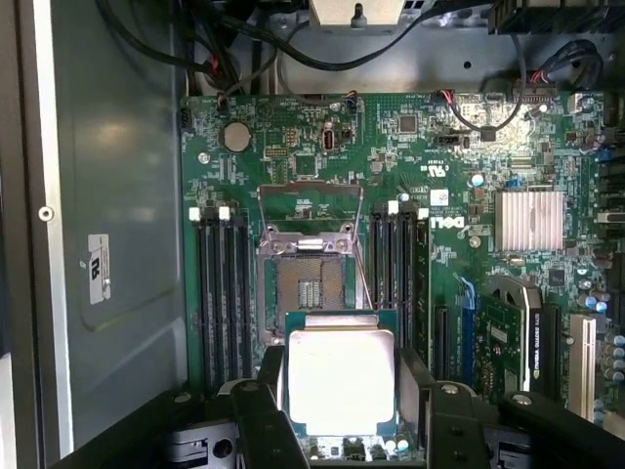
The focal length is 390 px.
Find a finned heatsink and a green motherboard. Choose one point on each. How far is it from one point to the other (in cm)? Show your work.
Finned heatsink: pixel (528, 217), depth ~ 27.0 cm
Green motherboard: pixel (470, 209), depth ~ 28.0 cm
Offset in the image plane ~ 3.9 cm
Depth offset = 28.0 - 27.0 = 1.0 cm
Straight-line distance = sqrt(offset in the image plane**2 + depth offset**2) = sqrt(3.9**2 + 1.0**2) = 4.0 cm
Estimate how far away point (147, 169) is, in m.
0.228
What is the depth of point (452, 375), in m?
0.286
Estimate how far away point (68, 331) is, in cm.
13.1
